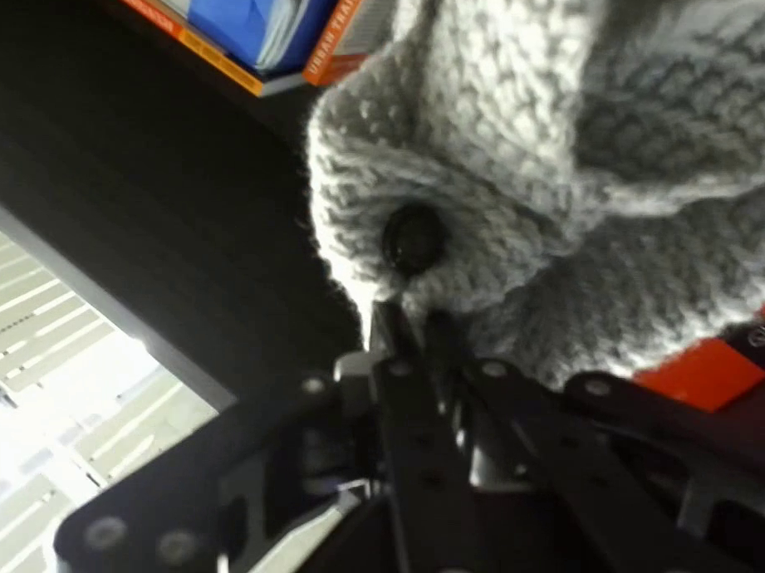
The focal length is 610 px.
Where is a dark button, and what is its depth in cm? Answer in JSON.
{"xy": [414, 233], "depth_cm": 14.6}
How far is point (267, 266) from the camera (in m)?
0.535
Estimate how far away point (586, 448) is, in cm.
9.5
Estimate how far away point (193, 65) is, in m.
0.691
